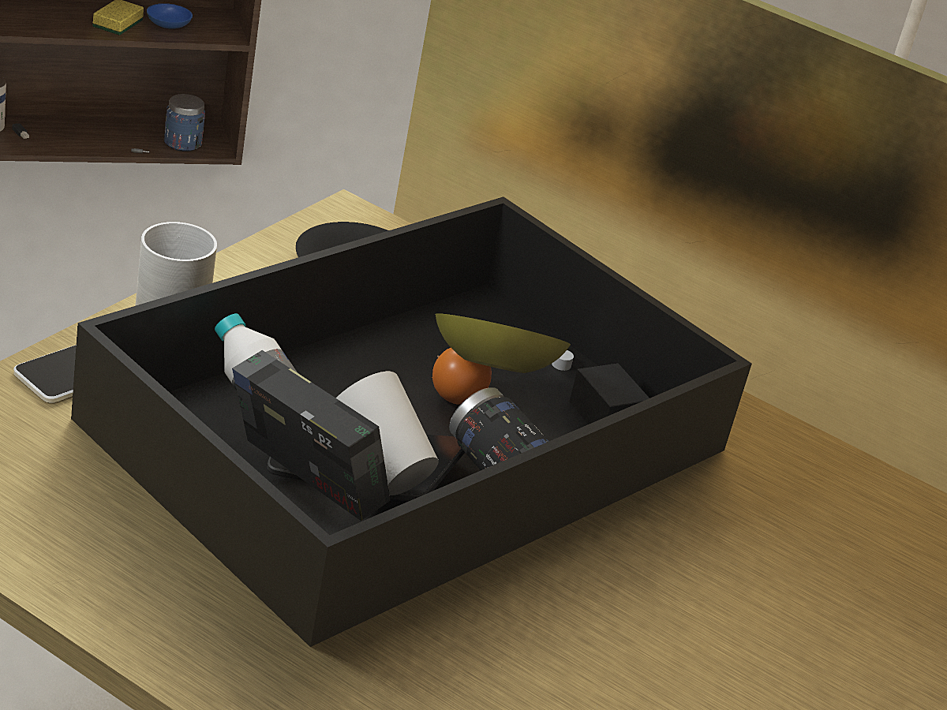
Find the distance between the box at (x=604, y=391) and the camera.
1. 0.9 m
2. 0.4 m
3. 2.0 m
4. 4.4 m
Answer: 3
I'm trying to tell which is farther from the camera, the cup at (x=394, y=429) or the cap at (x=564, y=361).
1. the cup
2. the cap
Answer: 2
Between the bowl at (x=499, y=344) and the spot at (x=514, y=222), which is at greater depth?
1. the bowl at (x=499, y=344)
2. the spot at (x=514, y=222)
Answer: 2
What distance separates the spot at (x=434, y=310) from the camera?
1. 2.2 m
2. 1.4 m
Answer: 1
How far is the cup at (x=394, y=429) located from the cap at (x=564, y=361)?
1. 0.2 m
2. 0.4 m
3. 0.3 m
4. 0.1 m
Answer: 2
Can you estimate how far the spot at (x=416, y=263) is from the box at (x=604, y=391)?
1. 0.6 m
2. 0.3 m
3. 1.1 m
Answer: 2
